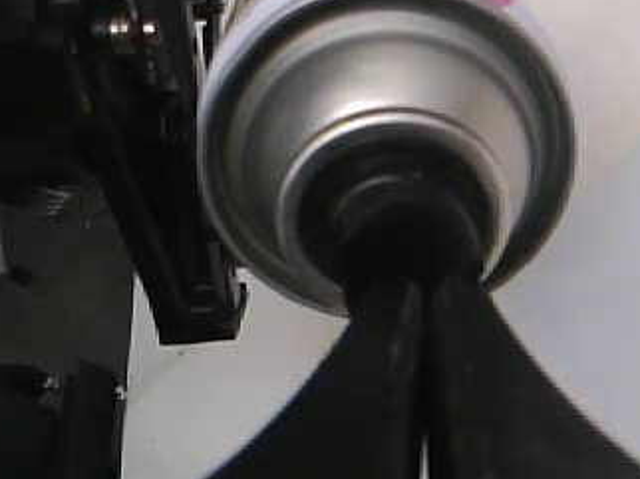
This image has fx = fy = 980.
[request] How much space is there between your fingertips and the black nozzle? No need to be exact.
[reply] approx. 2 cm
[request] I'd like the distance from the camera to the dome. No need to be exact.
[reply] approx. 13 cm
[request] Robot, how far up or down in your own frame do you need to shift to line up with the dome? No need to be exact.
[reply] up 3 cm
